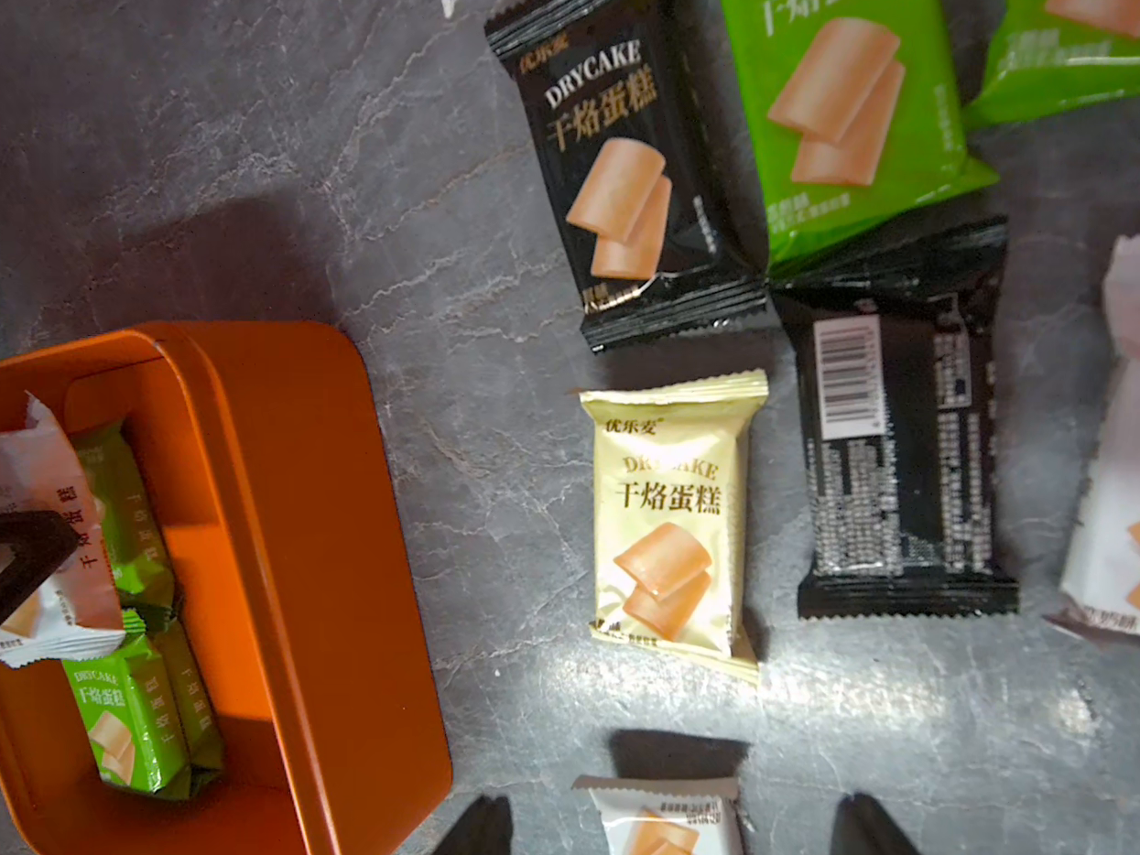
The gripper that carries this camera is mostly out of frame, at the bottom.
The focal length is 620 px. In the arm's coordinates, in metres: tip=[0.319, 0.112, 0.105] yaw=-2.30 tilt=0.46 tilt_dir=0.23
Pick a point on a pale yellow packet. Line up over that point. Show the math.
Pale yellow packet: at (671, 434)
Going straight down, the gripper lands at: (789, 606)
Offset right in the image ~ -0.031 m
Offset up in the image ~ 0.048 m
Image right, in the arm's axes = (cos(yaw), sin(yaw)) = (cos(-2.30), sin(-2.30)) = (-0.666, -0.746)
Image up, in the arm's axes = (-sin(yaw), cos(yaw)) = (0.746, -0.666)
Move = offset right * image right + offset up * image up = -0.031 * (-0.666, -0.746) + 0.048 * (0.746, -0.666) = (0.056, -0.009) m
New position = tip + move = (0.319, 0.112) + (0.056, -0.009) = (0.375, 0.103) m
Length of the move = sqrt(0.056**2 + (-0.009)**2) = 0.057 m
Lined up before moving (within 0.02 m)? 0.057 >= 0.02, so no
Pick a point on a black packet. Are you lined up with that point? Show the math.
Black packet: at (885, 316)
Going straight down, the gripper lands at: (789, 606)
Offset right in the image ~ 0.022 m
Offset up in the image ~ 0.076 m
Image right, in the arm's axes = (cos(yaw), sin(yaw)) = (cos(-2.30), sin(-2.30)) = (-0.666, -0.746)
Image up, in the arm's axes = (-sin(yaw), cos(yaw)) = (0.746, -0.666)
Move = offset right * image right + offset up * image up = 0.022 * (-0.666, -0.746) + 0.076 * (0.746, -0.666) = (0.042, -0.067) m
New position = tip + move = (0.319, 0.112) + (0.042, -0.067) = (0.361, 0.045) m
Length of the move = sqrt(0.042**2 + (-0.067)**2) = 0.079 m
Lined up (within 0.02 m)? 0.079 >= 0.02, so no
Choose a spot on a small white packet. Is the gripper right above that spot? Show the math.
Small white packet: at (0, 471)
Going straight down, the gripper lands at: (789, 606)
Offset right in the image ~ -0.265 m
Offset up in the image ~ 0.029 m
Image right, in the arm's axes = (cos(yaw), sin(yaw)) = (cos(-2.30), sin(-2.30)) = (-0.666, -0.746)
Image up, in the arm's axes = (-sin(yaw), cos(yaw)) = (0.746, -0.666)
Move = offset right * image right + offset up * image up = -0.265 * (-0.666, -0.746) + 0.029 * (0.746, -0.666) = (0.198, 0.178) m
New position = tip + move = (0.319, 0.112) + (0.198, 0.178) = (0.517, 0.290) m
Length of the move = sqrt(0.198**2 + 0.178**2) = 0.266 m
Lined up (within 0.02 m)? 0.266 >= 0.02, so no
